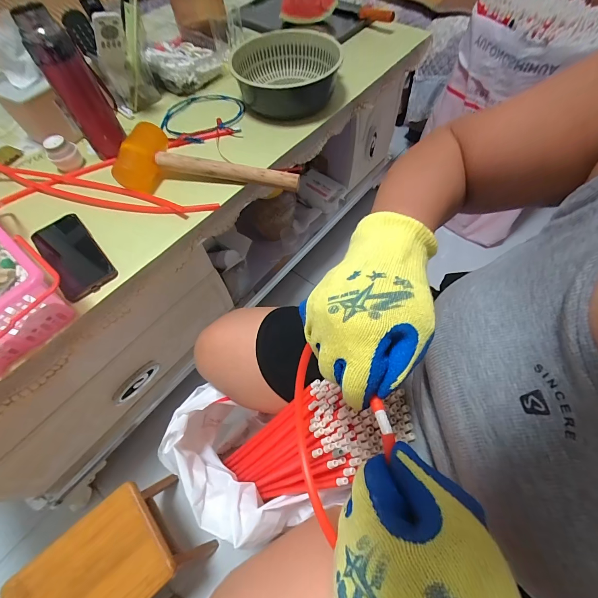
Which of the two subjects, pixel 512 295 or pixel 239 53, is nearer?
pixel 512 295

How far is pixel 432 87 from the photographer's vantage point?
3.727ft

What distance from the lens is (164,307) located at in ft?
1.970

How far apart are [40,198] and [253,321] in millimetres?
458

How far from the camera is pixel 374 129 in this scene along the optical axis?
874mm

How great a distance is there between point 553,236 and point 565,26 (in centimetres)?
96.5

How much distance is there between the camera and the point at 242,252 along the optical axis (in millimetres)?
728

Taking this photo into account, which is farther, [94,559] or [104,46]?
[104,46]

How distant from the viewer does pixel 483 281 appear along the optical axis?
0.892ft

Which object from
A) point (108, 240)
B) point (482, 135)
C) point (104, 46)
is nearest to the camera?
point (482, 135)

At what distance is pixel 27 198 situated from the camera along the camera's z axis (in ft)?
1.817

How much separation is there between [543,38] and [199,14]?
832 mm

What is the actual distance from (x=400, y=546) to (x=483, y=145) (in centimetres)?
32.4

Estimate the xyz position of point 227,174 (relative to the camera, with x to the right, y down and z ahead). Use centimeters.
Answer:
(-12.6, -21.8, 53.2)

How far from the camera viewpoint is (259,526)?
0.425 metres

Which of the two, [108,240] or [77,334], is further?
[108,240]

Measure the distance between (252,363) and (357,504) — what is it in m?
0.309

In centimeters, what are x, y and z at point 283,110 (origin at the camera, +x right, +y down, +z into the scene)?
(-3.0, -37.9, 61.1)

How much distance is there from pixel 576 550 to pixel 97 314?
0.558 metres

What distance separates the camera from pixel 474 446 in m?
0.229

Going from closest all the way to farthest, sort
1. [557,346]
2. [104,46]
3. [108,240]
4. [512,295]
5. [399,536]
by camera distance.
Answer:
[399,536] → [557,346] → [512,295] → [108,240] → [104,46]

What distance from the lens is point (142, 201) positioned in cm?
53.1

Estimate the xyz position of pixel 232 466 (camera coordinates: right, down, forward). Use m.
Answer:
(-0.134, 0.336, 0.611)
